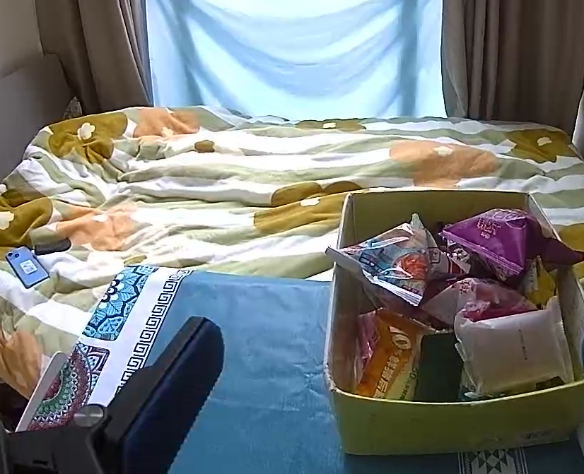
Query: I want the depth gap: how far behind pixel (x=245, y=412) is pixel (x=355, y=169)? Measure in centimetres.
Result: ~67.6 centimetres
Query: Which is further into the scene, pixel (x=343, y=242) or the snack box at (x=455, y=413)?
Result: Pixel (x=343, y=242)
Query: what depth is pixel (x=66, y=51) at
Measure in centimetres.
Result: ~151.0 centimetres
